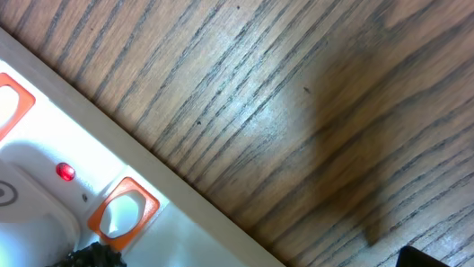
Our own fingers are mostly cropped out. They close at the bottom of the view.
[request] In this wrist-cam shot, is the small red light on the left or the right side of the fingers?
A) right B) left
[reply] B
[request] how far up or down should you move the gripper, in its own frame, to line up on the small red light?
A) 2.6 centimeters up B) 2.6 centimeters down
[reply] A
[request] I need the approach-axis distance from the fingertips to the small red light.
[reply] 1.2 centimeters
